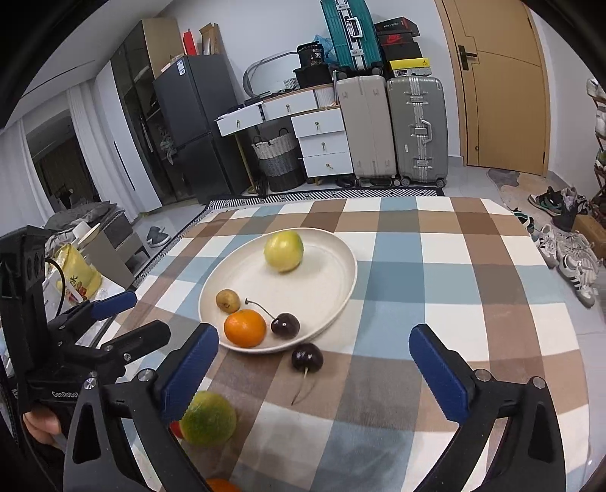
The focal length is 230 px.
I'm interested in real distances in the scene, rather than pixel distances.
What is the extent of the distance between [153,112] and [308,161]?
222.2 cm

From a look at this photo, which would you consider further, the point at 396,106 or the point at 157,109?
the point at 157,109

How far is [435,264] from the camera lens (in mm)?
289

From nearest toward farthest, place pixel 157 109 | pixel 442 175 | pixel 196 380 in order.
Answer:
pixel 196 380
pixel 442 175
pixel 157 109

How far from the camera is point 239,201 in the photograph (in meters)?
2.184

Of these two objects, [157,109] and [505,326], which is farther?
[157,109]

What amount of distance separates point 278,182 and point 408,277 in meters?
2.000

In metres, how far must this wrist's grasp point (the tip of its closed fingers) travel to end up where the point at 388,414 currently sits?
0.124

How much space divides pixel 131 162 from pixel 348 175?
314.3cm

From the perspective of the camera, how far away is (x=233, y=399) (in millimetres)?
206

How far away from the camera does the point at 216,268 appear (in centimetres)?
34.7

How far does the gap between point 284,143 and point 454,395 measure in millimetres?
2112

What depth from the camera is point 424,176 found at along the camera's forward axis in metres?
1.542

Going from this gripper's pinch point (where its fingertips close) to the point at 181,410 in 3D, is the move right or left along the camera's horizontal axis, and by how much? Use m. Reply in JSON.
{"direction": "left", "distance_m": 0.050}

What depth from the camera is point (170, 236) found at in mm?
1951

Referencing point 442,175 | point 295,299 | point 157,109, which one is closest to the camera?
point 295,299

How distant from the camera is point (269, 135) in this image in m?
1.963

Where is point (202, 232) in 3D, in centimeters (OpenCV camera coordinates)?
(-29.2, -7.5, 55.3)

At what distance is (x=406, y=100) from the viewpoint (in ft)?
3.965

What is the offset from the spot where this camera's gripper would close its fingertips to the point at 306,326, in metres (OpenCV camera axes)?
(-0.009, 0.038, 0.134)

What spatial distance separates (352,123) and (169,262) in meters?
1.561

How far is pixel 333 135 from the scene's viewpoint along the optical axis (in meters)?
1.615

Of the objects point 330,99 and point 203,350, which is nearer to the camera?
point 203,350

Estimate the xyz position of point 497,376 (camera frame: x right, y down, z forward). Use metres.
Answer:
(0.180, 0.113, 0.154)

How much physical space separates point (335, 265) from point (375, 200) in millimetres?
216

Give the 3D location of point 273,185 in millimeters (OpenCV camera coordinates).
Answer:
(-386, -730, 2109)

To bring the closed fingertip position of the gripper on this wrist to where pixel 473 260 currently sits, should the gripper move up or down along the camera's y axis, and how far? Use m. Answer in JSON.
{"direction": "up", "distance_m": 0.039}
